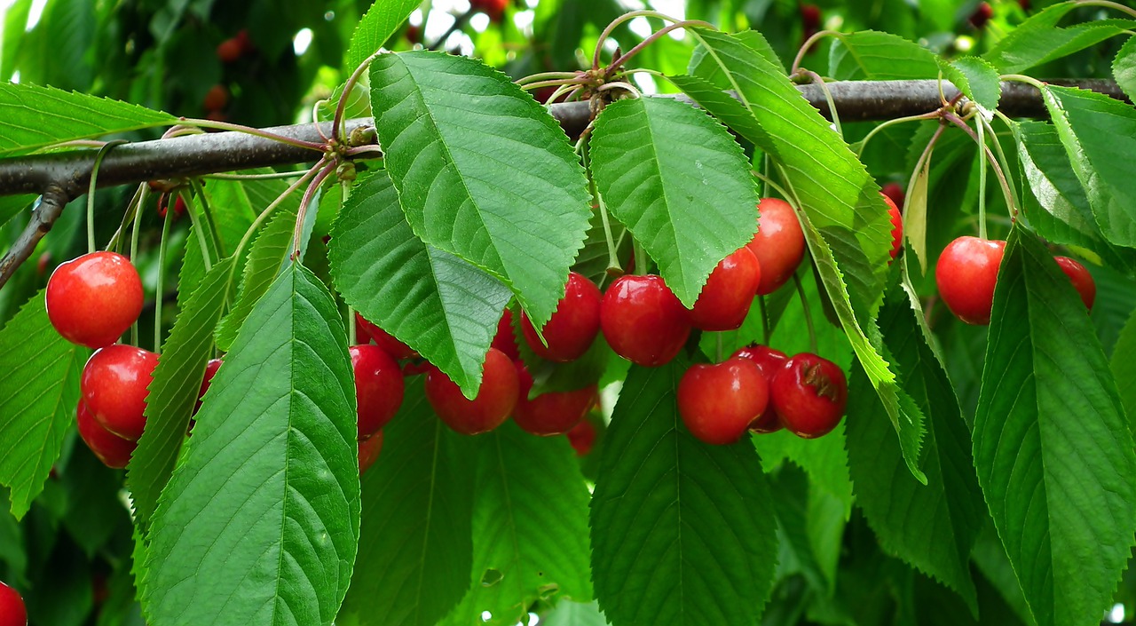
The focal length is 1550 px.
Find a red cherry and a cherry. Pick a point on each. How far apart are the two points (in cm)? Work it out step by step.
Red cherry: pixel (94, 299), depth ≈ 35.1 cm
Cherry: pixel (118, 387), depth ≈ 35.2 cm
Offset across the image ≈ 2.1 cm
Depth offset = 35.2 - 35.1 = 0.1 cm
Straight-line distance = √(offset across the image² + depth offset²) = √(2.1² + 0.1²) = 2.1 cm
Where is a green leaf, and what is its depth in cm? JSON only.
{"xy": [482, 170], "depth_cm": 31.5}
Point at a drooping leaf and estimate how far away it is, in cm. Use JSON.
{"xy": [177, 391], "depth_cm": 34.7}
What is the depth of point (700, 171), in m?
0.330
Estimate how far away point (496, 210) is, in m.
0.308
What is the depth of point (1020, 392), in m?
0.353
